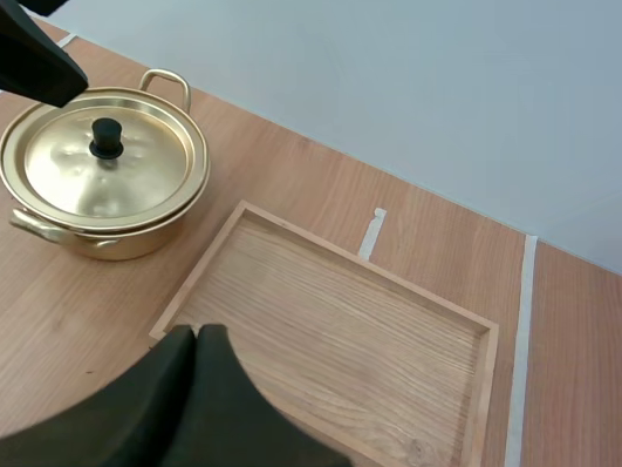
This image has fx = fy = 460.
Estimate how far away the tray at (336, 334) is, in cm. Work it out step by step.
Actual span ~ 25.7 cm
Opposite edges: (187, 280), (484, 429)
Span in the image = sqrt((484 - 187)**2 + (429 - 280)**2) = 332 px
Distance = focal length * actual span / span in the image = 460 * 25.7 / 332 = 35.6 cm
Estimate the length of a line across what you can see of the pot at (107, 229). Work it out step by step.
Actual span ~ 16.0 cm
Opposite edges: (18, 201), (206, 145)
Span in the image = sqrt((206 - 18)**2 + (201 - 145)**2) = 196 px
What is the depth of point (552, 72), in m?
0.37
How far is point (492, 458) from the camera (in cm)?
35.1
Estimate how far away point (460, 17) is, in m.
0.37
